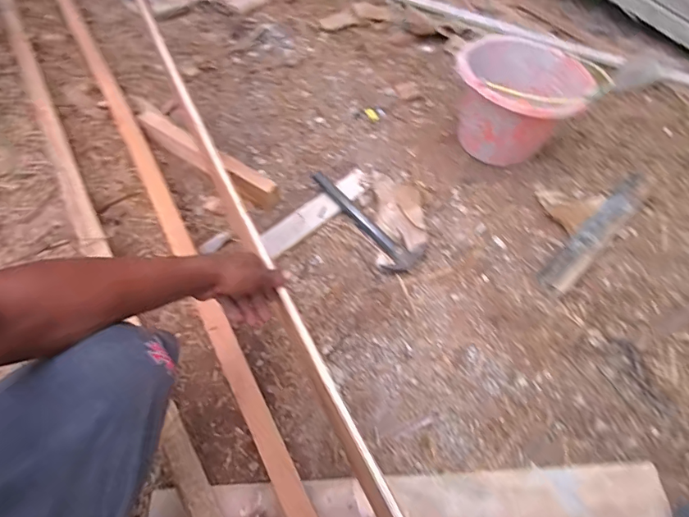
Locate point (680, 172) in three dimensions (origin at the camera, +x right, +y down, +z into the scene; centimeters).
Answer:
(86.4, -22.1, 117.7)

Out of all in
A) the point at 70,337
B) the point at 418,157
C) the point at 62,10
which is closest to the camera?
the point at 70,337

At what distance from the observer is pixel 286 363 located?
0.808 metres

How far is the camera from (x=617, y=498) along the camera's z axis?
2.225 feet

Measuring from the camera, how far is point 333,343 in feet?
2.720

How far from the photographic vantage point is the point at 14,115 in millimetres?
1222

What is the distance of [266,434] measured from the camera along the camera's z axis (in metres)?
0.684

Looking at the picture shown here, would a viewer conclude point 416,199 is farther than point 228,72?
No

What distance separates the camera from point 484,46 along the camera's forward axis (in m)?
1.090

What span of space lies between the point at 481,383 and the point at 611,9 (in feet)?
5.093

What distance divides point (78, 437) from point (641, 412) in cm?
83.5

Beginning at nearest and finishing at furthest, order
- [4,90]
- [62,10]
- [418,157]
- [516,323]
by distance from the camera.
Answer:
[516,323] → [418,157] → [4,90] → [62,10]

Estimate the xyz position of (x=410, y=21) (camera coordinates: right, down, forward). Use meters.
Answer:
(0.220, -0.790, 1.526)

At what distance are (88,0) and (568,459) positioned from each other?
6.287 feet

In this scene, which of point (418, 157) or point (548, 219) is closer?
point (548, 219)

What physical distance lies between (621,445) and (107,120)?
1325 millimetres

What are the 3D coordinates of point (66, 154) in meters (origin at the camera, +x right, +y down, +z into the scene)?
(-0.688, -0.256, 1.130)

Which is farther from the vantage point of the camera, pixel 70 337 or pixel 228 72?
pixel 228 72

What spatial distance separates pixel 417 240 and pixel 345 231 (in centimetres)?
15.2

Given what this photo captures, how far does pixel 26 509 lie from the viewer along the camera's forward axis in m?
0.342

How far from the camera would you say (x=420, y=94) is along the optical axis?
1294 millimetres

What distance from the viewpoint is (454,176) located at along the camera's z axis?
43.28 inches

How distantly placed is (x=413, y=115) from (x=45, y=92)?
1.043 metres
